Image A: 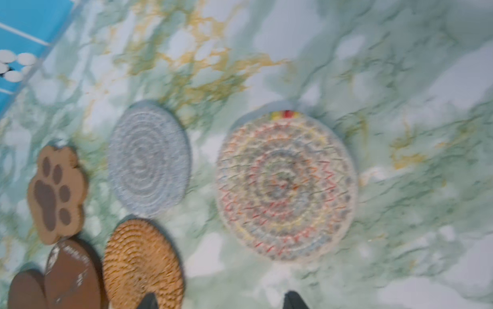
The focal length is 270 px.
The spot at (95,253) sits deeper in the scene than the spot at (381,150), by 108 mm.
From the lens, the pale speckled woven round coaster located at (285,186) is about 205 mm away.
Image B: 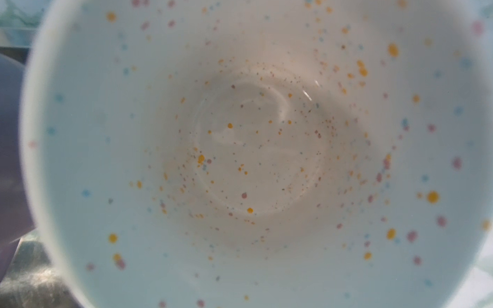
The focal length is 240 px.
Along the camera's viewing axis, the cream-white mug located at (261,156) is 129 mm out.
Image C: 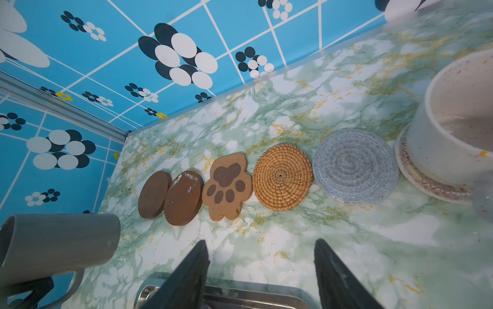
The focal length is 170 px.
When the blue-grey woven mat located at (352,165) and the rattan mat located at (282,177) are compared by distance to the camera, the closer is the blue-grey woven mat.
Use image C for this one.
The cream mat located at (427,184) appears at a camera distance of 197 mm.
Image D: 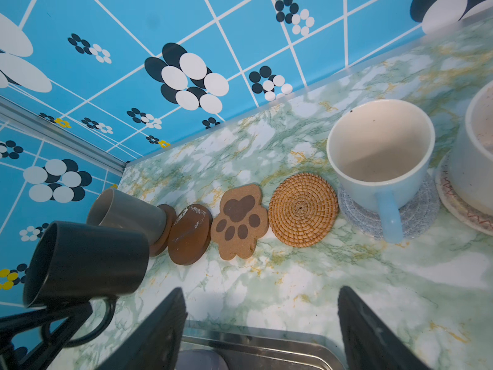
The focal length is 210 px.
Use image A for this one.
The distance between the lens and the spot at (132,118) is 262 mm.
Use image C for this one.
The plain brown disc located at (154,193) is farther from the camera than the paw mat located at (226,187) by 92 mm.
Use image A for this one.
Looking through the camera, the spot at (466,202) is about 166 mm away.
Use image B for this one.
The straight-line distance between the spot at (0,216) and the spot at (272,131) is 117 mm.
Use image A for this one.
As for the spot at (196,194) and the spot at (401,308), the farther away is the spot at (196,194).
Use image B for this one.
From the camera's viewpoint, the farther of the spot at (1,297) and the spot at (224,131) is the spot at (1,297).
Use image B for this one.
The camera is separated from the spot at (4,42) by 134 mm.
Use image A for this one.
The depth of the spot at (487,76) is 163 mm.
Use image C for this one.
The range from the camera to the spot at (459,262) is 170 mm.
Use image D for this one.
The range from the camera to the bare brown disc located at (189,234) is 406 mm.
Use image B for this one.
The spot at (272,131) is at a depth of 127 mm.
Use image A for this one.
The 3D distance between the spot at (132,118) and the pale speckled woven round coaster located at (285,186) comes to 165 mm.
